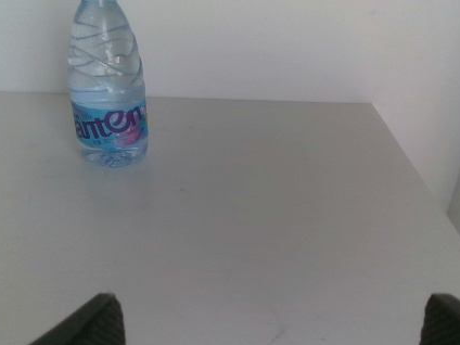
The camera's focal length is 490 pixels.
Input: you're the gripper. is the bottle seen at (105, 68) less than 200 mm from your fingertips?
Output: no
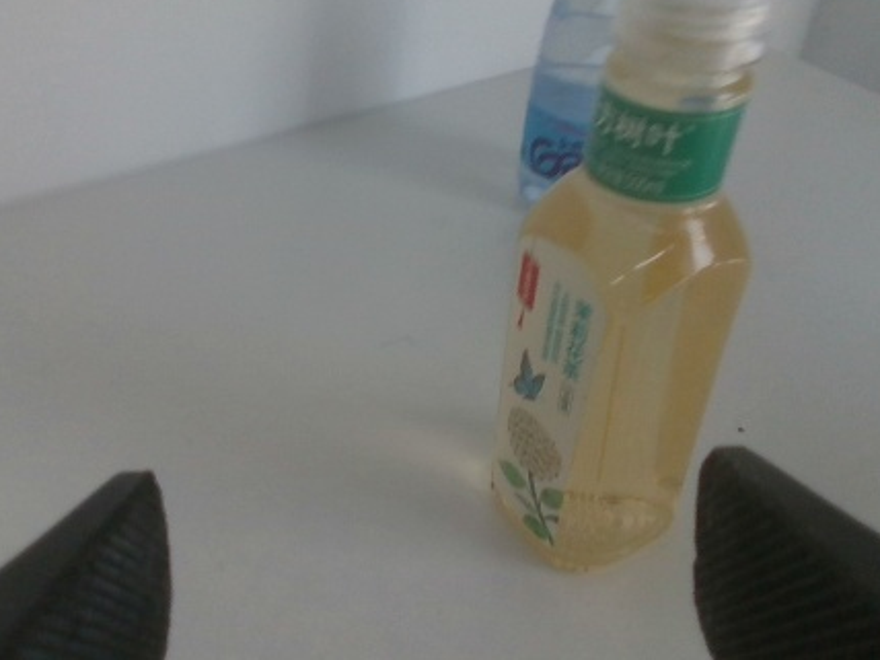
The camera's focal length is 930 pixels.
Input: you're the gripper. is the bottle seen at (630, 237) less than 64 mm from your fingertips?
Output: no
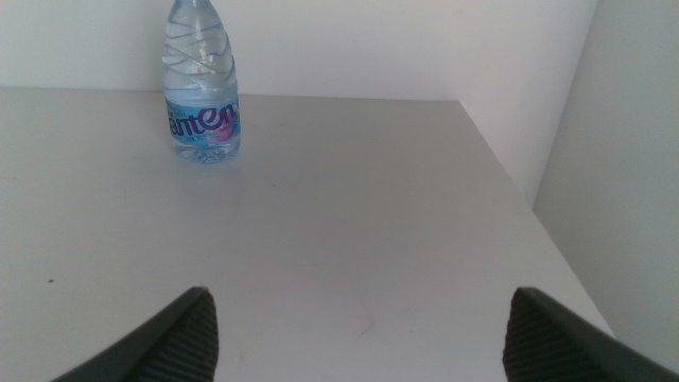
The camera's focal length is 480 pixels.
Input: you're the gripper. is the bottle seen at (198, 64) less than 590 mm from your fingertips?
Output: yes
